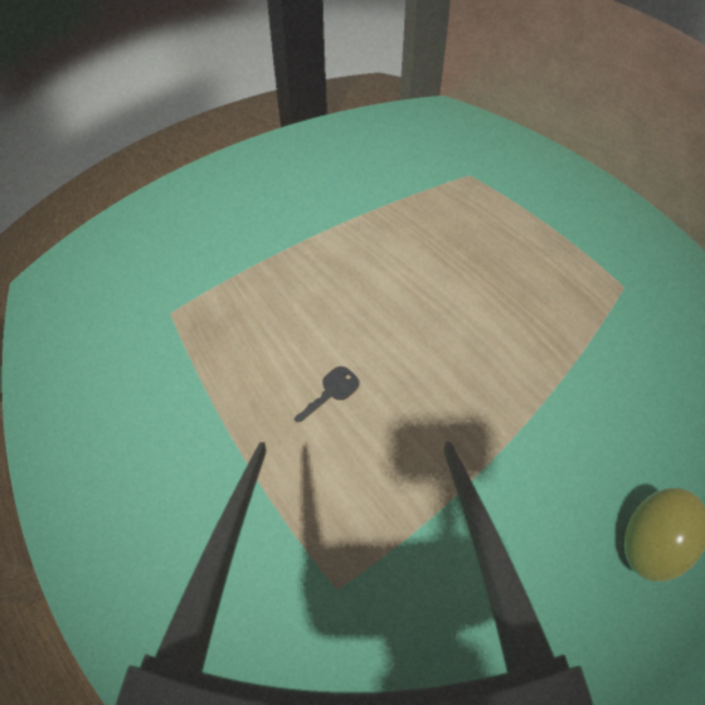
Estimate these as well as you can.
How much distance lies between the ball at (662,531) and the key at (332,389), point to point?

approx 241 millimetres

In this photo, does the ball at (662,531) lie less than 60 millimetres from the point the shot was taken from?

No.

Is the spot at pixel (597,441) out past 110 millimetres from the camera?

Yes.

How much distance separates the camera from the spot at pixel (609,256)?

The spot at pixel (609,256) sits about 314 millimetres away.

